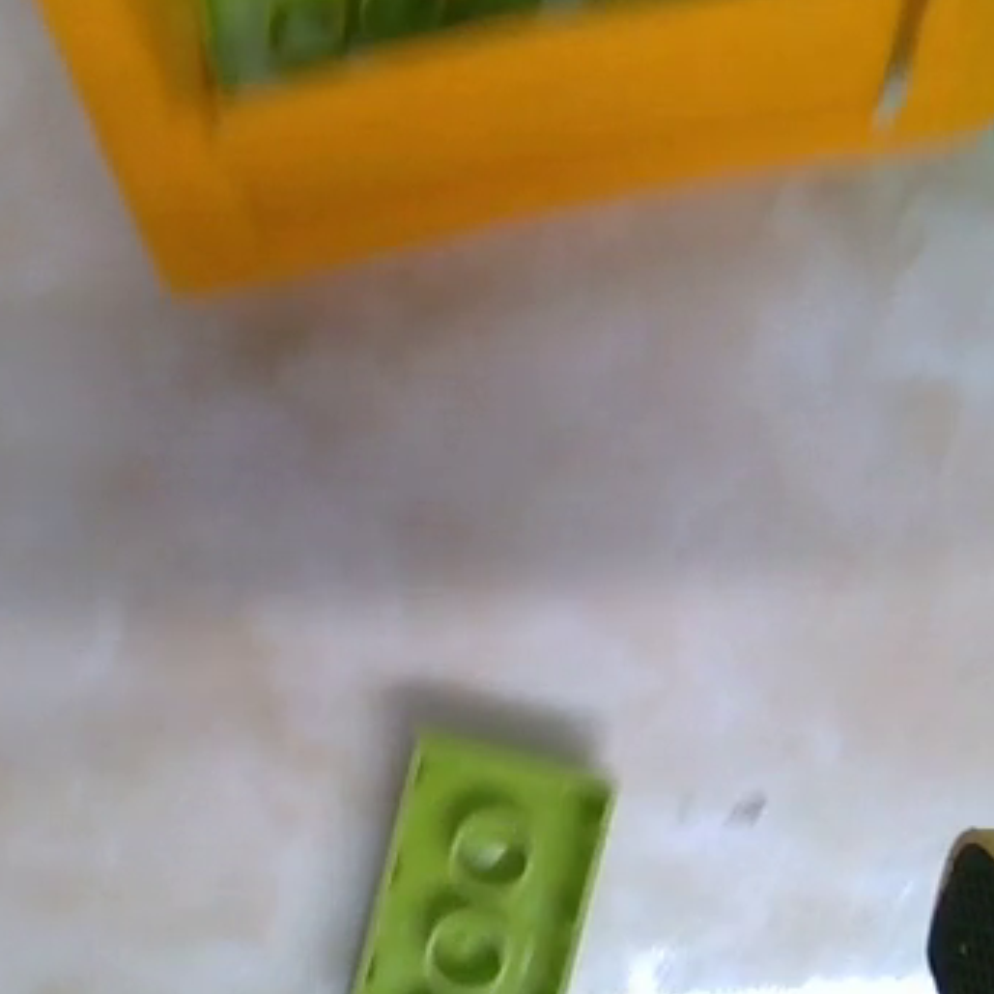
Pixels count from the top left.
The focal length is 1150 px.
Query: is the lime green studded plastic brick @ [470, 943] on the gripper's right side
Result: yes
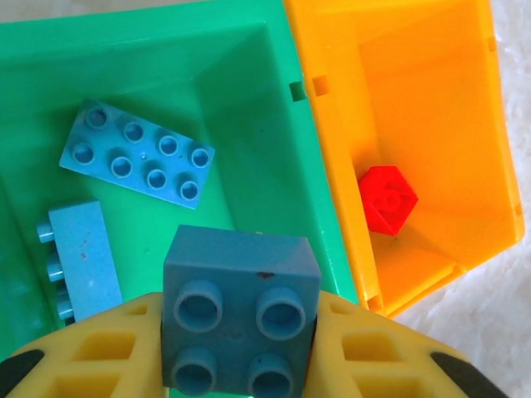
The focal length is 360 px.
Query: is the green bin @ [129, 60] on the gripper's right side
Result: no
